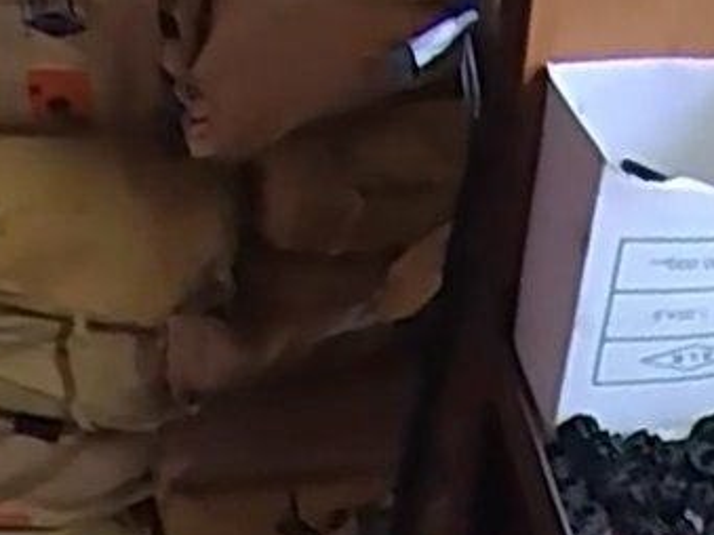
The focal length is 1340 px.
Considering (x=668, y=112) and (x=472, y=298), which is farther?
(x=472, y=298)

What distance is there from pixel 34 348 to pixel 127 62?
11.65 inches

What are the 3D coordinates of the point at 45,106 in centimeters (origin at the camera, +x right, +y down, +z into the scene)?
(-23.3, -12.1, 105.7)

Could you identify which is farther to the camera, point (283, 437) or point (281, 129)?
point (283, 437)

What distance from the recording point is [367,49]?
3.336 ft

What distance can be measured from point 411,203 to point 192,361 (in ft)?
0.74

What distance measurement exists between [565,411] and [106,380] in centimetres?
66.2

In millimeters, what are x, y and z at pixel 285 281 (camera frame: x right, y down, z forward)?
(-60, 12, 1171)

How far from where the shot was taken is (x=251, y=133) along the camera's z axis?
1.02 meters

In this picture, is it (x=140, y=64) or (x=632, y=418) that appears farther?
(x=140, y=64)

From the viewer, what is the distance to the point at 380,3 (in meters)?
1.06

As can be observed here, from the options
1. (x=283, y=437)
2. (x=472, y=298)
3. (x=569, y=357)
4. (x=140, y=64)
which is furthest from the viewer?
(x=283, y=437)

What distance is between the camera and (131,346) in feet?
3.85

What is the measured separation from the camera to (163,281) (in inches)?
45.15

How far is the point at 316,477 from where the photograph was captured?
1.33 metres

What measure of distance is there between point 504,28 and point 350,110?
474 mm

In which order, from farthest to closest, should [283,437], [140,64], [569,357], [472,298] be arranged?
[283,437], [140,64], [472,298], [569,357]

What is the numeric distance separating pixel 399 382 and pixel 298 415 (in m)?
0.11

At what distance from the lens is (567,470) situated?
0.61m

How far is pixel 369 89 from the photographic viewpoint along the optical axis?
1035 mm

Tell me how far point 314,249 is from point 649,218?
646 millimetres

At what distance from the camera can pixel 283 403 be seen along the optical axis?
1271mm

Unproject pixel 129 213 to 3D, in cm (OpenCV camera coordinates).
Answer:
(-18.2, -4.3, 112.4)
